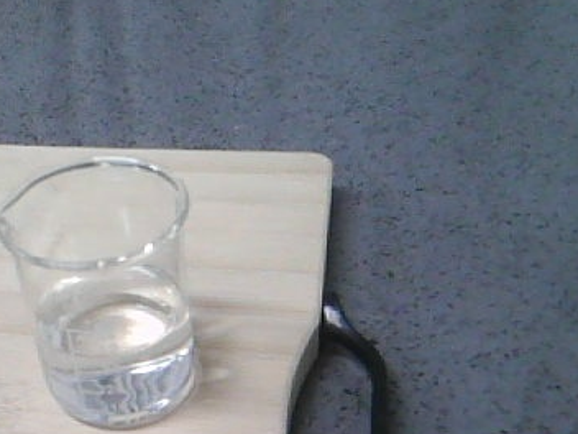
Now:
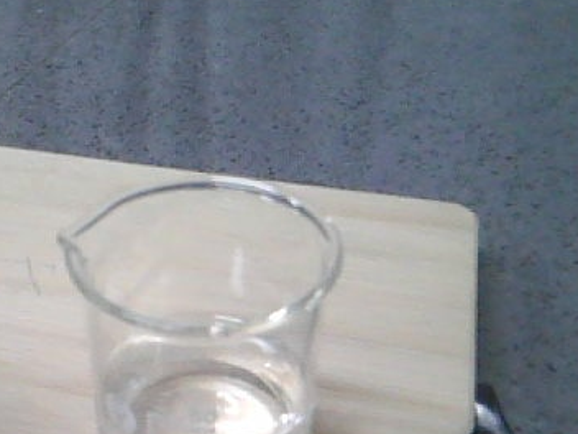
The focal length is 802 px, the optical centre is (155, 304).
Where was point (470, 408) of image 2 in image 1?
[318, 309]
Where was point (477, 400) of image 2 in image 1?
[324, 303]
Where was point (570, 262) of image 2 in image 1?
[412, 189]
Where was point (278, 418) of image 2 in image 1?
[168, 327]
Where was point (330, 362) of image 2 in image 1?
[219, 288]
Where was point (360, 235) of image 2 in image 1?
[240, 187]
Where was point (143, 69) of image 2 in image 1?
[60, 58]
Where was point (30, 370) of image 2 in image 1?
out of view
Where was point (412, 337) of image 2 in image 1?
[278, 262]
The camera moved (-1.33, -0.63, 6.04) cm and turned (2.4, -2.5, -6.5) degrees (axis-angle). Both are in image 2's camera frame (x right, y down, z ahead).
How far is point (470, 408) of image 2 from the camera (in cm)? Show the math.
Match in image 1: (318, 309)
Lens distortion: small
Without the rotation = (318, 309) rotated by (-2.4, 2.5, 6.5) degrees = (351, 363)
Parallax in x = 351 − 470 = -119 px
Pixels from centre = 351 − 155 = 196 px
Depth = (focal length × move right − pixels from centre × move ahead) / parallax = (802 × (-1.33) − 196 × 6.04) / (-119) = (-1066.66 − 1183.84) / (-119) = -2250.5 / (-119) = 18.9 cm
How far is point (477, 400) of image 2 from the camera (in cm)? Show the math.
Match in image 1: (324, 303)
Lens distortion: small
Without the rotation = (324, 303) rotated by (-2.4, 2.5, 6.5) degrees = (358, 358)
Parallax in x = 358 − 477 = -119 px
Pixels from centre = 358 − 155 = 203 px
Depth = (focal length × move right − pixels from centre × move ahead) / parallax = (802 × (-1.33) − 203 × 6.04) / (-119) = (-1066.66 − 1226.12) / (-119) = -2292.78 / (-119) = 19.3 cm
